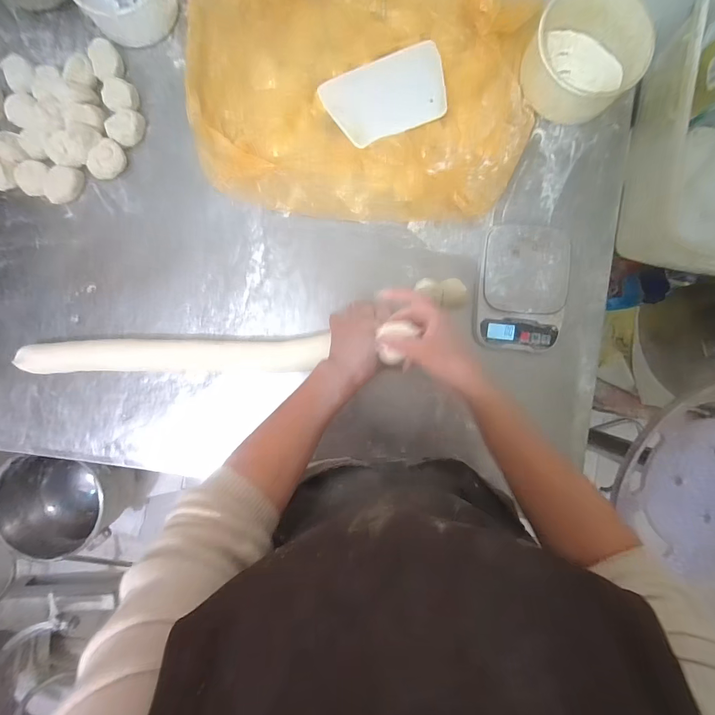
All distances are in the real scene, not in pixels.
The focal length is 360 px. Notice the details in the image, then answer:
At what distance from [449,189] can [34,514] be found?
145.3 cm

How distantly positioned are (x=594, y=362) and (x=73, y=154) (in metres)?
0.86

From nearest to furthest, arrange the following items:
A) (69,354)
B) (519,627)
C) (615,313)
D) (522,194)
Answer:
(519,627) < (69,354) < (522,194) < (615,313)

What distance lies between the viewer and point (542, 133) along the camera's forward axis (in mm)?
562

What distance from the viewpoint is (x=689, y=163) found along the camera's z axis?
0.54m

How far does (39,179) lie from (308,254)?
419mm

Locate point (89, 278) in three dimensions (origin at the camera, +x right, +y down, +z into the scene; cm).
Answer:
(-41.1, -12.1, 55.1)

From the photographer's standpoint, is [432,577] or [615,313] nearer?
[432,577]

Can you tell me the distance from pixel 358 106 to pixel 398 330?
0.36 meters

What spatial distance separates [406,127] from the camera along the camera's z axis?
1.746 feet

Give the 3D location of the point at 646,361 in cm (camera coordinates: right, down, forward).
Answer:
(81.3, 1.2, 100.9)

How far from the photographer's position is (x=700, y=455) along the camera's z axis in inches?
23.69

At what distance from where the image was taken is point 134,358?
0.55 meters

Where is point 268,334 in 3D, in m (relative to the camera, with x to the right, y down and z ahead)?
(-0.140, -0.035, 0.562)

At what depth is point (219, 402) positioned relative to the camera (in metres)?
0.57

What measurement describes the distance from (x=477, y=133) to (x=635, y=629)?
0.58 meters

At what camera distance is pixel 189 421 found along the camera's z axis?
0.56 metres

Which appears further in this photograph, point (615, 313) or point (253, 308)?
point (615, 313)

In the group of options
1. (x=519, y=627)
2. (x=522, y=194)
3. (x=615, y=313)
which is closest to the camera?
(x=519, y=627)

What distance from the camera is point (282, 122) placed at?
0.53 meters

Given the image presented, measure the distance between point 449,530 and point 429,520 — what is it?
0.050ft

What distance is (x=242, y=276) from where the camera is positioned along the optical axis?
0.55m

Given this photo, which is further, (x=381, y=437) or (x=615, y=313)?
(x=615, y=313)
